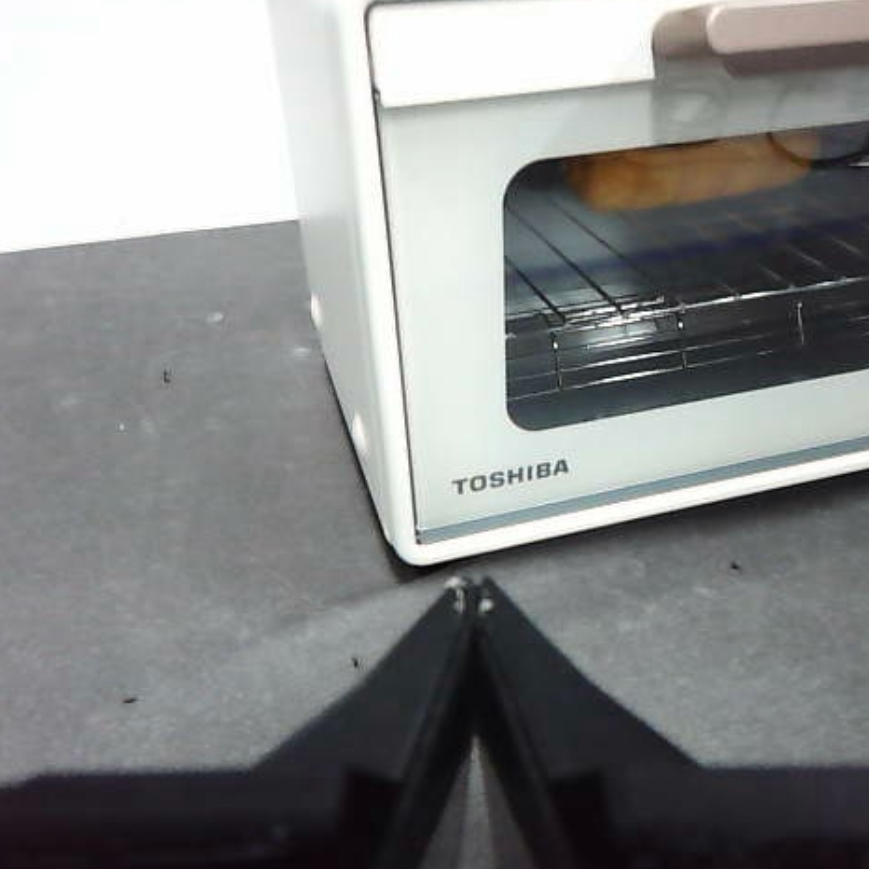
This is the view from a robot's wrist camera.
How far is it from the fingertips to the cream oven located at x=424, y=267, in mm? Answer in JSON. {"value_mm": 139}
